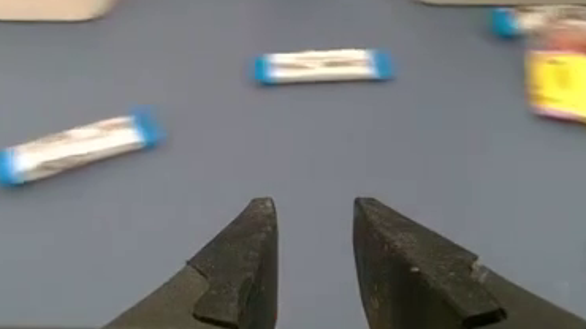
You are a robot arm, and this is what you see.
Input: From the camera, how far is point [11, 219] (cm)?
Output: 27.3 cm
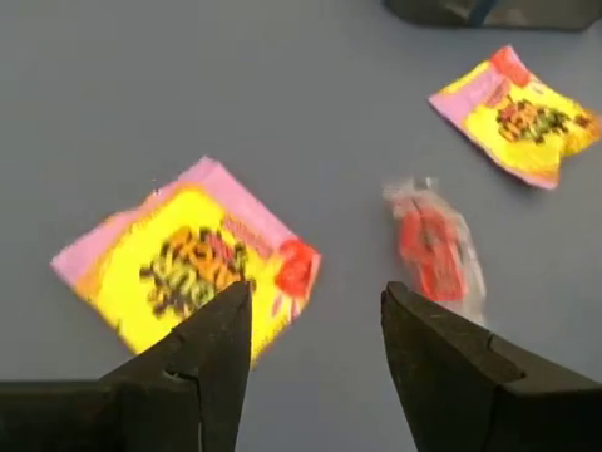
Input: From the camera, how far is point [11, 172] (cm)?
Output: 15.8 cm
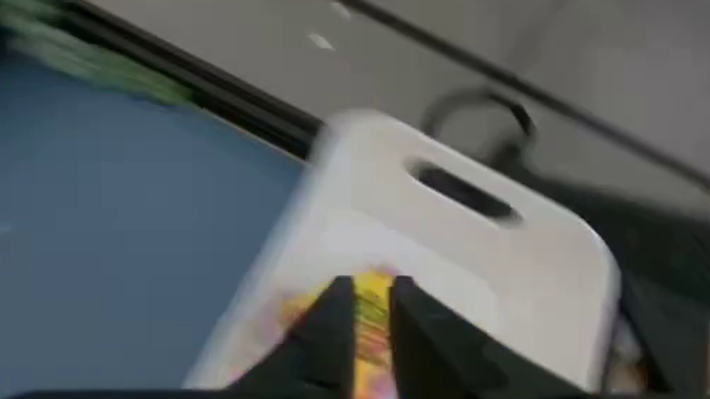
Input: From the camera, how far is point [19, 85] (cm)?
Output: 26.2 cm
